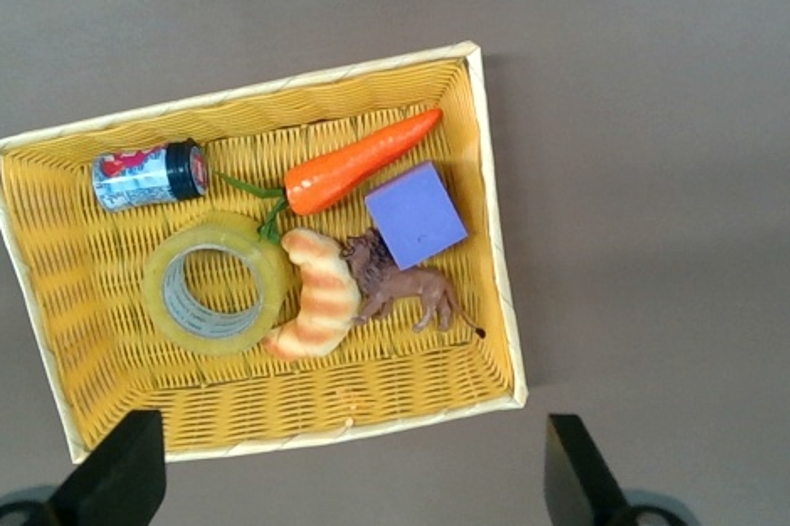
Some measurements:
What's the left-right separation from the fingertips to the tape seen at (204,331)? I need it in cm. Best guess: 15.2 cm to the left.
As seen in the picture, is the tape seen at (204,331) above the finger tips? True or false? True.
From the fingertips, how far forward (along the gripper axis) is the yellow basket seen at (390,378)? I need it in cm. Something like 38.8 cm.
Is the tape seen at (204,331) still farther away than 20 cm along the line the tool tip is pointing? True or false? True.
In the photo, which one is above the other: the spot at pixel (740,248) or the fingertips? The spot at pixel (740,248) appears above the fingertips in the photo.
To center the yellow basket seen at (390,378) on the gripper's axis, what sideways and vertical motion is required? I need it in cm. The gripper should go 0.3 cm to the right and 14.8 cm down.
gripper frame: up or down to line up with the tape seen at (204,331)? In the gripper's own frame, pointing straight at the tape seen at (204,331) requires the gripper to move down.
